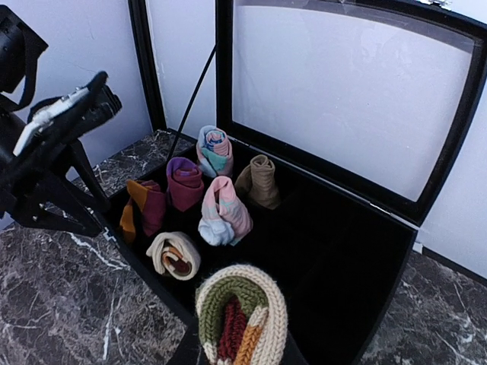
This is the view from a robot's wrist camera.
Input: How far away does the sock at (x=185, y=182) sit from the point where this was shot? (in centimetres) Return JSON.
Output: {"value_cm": 33.3}
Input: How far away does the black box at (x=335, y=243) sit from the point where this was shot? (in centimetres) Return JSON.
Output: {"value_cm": 29.1}
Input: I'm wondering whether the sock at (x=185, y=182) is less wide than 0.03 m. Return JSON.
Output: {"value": false}
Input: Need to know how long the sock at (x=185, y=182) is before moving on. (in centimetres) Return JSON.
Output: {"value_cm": 7.0}
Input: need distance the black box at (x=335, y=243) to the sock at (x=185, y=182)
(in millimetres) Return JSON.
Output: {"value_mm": 203}
